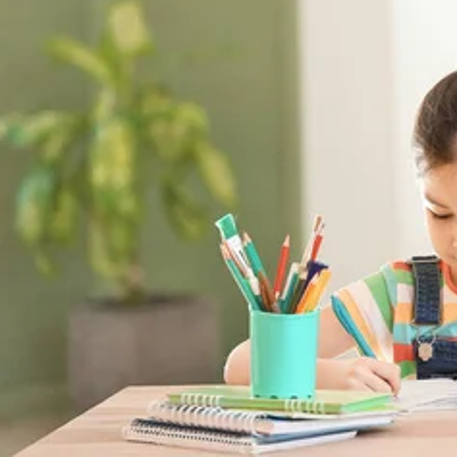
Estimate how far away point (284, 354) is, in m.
4.124
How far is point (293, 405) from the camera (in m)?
4.138
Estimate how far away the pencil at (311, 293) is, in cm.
413.4
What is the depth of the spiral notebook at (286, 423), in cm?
410.2
